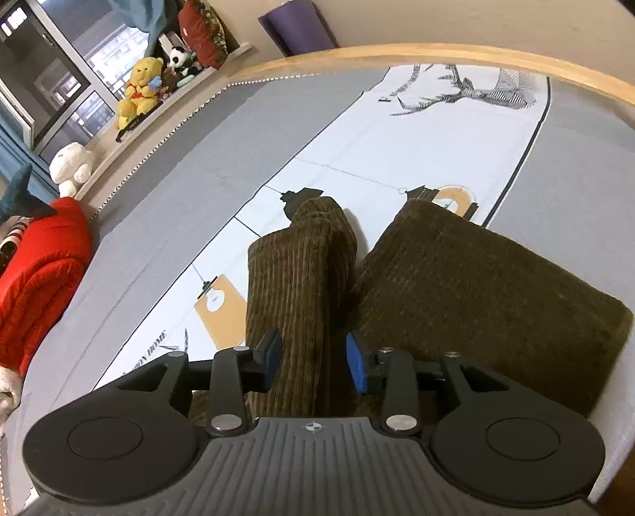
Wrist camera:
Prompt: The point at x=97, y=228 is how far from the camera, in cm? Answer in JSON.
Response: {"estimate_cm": 90.1}

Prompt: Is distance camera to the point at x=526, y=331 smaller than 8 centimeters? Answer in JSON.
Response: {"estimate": false}

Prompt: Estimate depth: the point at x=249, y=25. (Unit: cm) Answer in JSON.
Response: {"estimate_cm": 100.6}

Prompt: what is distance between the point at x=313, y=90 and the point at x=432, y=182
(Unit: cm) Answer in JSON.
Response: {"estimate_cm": 47.7}

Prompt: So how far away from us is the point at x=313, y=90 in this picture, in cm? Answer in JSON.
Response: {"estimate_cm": 61.8}

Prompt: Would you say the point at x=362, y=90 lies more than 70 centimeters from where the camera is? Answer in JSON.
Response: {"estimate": false}

